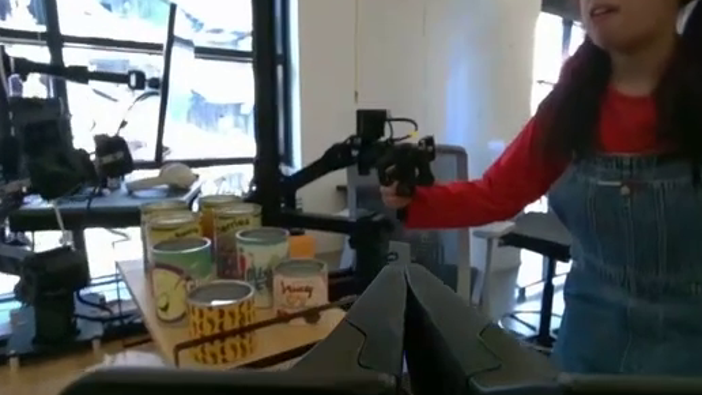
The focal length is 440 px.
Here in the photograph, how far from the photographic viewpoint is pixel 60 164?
61.9 cm

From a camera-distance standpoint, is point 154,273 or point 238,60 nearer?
point 154,273

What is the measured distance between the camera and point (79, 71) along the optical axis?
113.5 centimetres

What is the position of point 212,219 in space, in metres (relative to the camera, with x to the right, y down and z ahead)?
(-0.191, 0.031, 0.612)

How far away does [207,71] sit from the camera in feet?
7.877

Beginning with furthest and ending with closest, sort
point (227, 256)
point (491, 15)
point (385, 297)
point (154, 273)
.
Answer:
point (491, 15)
point (227, 256)
point (154, 273)
point (385, 297)

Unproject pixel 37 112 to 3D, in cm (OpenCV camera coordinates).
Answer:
(-45.1, -12.2, 63.9)

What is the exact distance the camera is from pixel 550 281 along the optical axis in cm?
202.7

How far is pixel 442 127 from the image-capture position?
2765mm

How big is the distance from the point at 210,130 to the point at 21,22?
3.037 ft

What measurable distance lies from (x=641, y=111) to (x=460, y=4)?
2273 mm

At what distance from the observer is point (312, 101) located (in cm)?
262.8

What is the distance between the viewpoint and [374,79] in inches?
104.23

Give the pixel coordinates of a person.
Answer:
(657,203)

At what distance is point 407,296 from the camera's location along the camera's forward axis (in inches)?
3.44

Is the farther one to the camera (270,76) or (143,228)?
(270,76)

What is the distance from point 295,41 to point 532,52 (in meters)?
1.470

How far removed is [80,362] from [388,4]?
2407 millimetres
